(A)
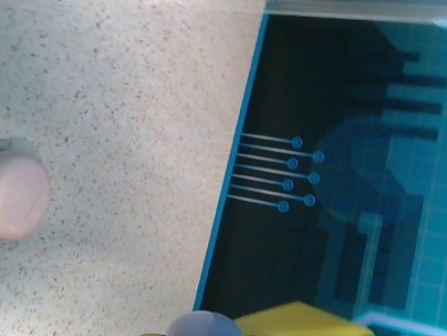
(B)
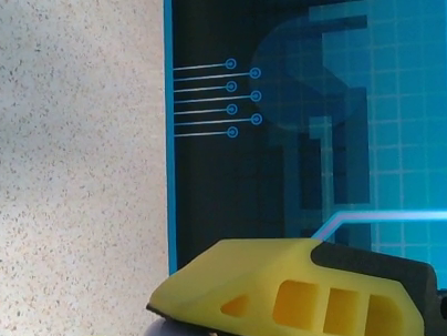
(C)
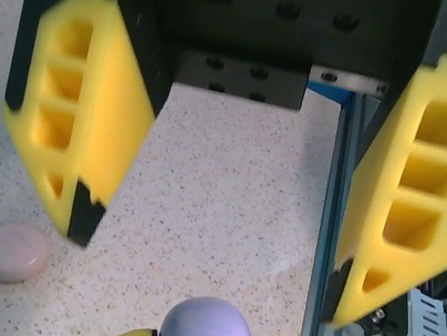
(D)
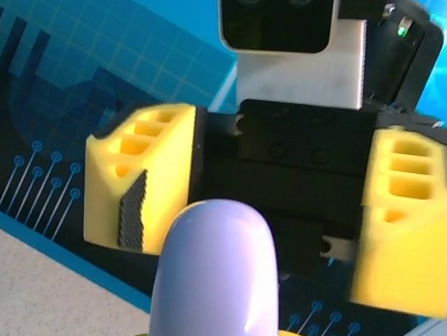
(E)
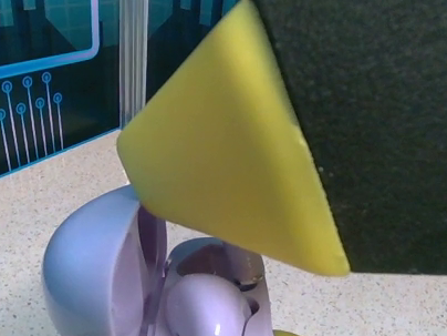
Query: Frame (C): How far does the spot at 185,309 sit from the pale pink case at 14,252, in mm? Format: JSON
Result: {"estimate_mm": 271}
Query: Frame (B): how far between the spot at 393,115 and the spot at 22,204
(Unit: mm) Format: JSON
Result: {"estimate_mm": 533}
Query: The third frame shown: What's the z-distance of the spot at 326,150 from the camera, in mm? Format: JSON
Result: {"estimate_mm": 561}
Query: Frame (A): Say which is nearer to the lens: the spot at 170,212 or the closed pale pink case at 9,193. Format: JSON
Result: {"estimate": "closed pale pink case at 9,193"}
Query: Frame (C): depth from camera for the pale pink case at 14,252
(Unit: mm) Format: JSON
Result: {"estimate_mm": 309}
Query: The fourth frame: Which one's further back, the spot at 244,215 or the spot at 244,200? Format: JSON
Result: {"estimate": "spot at 244,200"}
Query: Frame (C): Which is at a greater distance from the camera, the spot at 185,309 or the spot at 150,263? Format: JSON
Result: {"estimate": "spot at 150,263"}
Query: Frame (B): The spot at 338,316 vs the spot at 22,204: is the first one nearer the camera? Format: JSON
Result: {"estimate": true}
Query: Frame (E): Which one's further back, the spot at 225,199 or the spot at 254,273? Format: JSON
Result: {"estimate": "spot at 254,273"}
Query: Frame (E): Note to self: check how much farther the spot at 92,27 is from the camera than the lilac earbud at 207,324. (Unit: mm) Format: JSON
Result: {"estimate_mm": 695}
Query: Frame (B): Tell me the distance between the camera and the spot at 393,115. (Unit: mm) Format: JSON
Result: {"estimate_mm": 651}
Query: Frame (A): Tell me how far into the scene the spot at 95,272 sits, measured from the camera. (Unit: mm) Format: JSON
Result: {"estimate_mm": 350}
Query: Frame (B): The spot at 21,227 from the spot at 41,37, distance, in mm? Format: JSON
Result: {"estimate_mm": 155}
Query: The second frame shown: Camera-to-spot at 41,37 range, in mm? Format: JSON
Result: {"estimate_mm": 350}
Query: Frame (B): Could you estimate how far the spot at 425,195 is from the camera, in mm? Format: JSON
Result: {"estimate_mm": 632}
